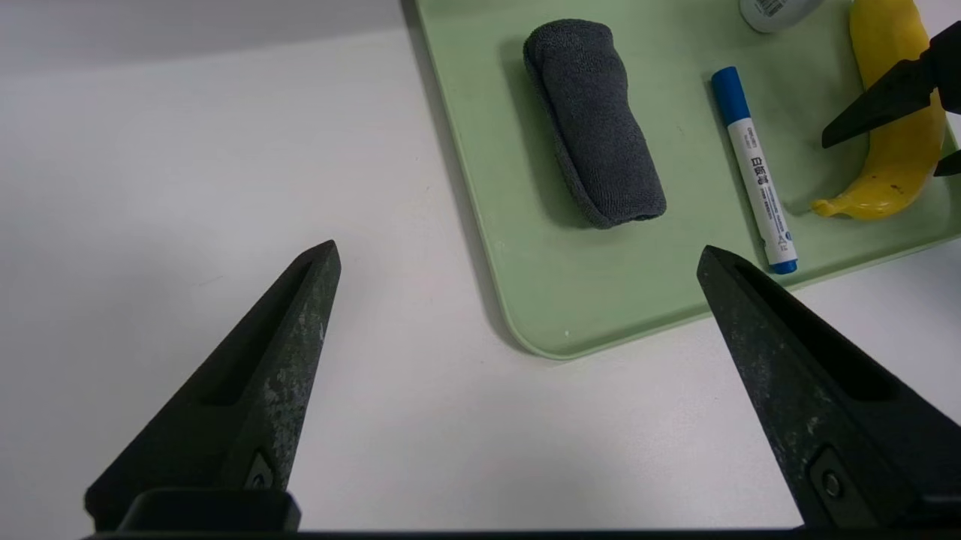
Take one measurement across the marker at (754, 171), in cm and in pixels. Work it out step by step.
True span: about 14.4 cm
Edge pixels: (722, 69), (787, 273)
Apparent span = sqrt((787 - 722)^2 + (273 - 69)^2) = 214 px
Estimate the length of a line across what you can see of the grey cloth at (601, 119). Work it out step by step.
True span: about 4.4 cm
Edge pixels: (555, 135), (629, 110)
Apparent span = sqrt((629 - 555)^2 + (135 - 110)^2) = 78 px
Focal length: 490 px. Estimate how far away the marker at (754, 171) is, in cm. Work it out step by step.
Distance = focal length * true span / apparent span = 490 * 14.4 / 214 = 33.0 cm
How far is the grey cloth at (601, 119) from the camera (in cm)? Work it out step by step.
Distance = focal length * true span / apparent span = 490 * 4.4 / 78 = 27.6 cm
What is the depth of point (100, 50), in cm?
26.2
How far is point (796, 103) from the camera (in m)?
0.354
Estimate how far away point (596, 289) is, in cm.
29.5
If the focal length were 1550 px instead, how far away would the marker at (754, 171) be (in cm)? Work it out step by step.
Distance = focal length * true span / apparent span = 1550 * 14.4 / 214 = 104.3 cm
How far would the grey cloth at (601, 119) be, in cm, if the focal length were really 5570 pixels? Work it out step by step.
Distance = focal length * true span / apparent span = 5570 * 4.4 / 78 = 314.2 cm
